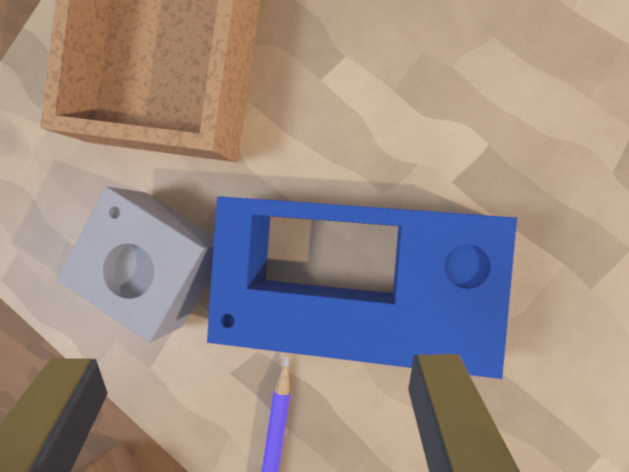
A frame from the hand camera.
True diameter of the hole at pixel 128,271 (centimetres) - 2.8 centimeters
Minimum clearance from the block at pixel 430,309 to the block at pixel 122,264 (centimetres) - 0.4 centimeters
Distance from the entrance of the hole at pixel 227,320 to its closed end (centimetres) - 0.6 centimeters
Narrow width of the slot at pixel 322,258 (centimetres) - 3.6 centimeters
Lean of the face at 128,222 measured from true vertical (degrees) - 90°
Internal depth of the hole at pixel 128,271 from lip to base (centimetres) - 1.0 centimeters
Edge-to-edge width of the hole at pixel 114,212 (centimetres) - 0.6 centimeters
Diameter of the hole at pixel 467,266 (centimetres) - 2.0 centimeters
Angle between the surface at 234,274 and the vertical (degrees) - 90°
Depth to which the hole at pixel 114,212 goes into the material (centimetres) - 0.3 centimeters
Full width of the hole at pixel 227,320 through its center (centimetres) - 0.7 centimeters
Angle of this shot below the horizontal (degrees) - 82°
